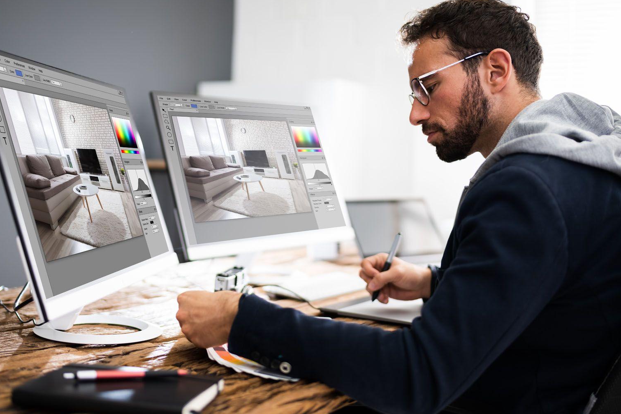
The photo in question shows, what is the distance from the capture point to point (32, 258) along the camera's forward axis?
0.78 metres

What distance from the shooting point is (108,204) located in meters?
1.03

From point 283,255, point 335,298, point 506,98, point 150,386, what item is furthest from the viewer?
point 283,255

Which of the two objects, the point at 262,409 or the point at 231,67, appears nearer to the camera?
the point at 262,409

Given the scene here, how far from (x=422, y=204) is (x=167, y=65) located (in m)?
1.32

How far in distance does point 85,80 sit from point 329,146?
1.25m

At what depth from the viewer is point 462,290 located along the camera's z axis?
0.75 metres

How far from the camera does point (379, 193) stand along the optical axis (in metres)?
2.39

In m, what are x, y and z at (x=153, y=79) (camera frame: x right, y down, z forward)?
(-0.72, -0.58, 2.37)

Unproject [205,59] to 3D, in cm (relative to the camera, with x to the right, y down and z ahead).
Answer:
(-53, -74, 262)

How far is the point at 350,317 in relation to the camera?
1.19 meters

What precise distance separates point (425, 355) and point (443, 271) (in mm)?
469

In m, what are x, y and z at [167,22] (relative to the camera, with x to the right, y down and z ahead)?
(-0.67, -0.86, 2.42)

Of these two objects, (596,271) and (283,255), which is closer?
(596,271)

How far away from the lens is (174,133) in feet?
4.21

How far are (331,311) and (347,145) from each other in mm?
1192

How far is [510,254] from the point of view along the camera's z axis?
0.74 m

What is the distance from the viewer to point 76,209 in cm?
92

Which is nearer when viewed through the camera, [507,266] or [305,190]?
[507,266]

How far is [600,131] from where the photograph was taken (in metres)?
0.95

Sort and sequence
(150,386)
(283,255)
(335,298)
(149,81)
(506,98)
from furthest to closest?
1. (149,81)
2. (283,255)
3. (335,298)
4. (506,98)
5. (150,386)

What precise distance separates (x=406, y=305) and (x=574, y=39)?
1274mm

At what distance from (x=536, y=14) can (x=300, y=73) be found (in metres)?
1.04
